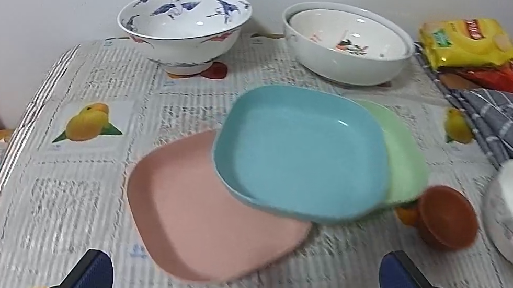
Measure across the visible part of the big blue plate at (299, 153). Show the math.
Real size ≈ 14.6 cm
Edges: (218, 134), (388, 173)
Size in pixels = √((388 − 218)² + (173 − 134)²) = 174 px
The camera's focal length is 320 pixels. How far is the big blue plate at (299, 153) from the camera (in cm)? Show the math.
Depth = focal length × real size ÷ size in pixels = 320 × 14.6 ÷ 174 = 26.9 cm
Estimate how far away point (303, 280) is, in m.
0.25
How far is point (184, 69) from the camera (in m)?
0.42
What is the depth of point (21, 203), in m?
0.27
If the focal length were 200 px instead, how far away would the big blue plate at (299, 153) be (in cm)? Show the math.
Depth = focal length × real size ÷ size in pixels = 200 × 14.6 ÷ 174 = 16.8 cm
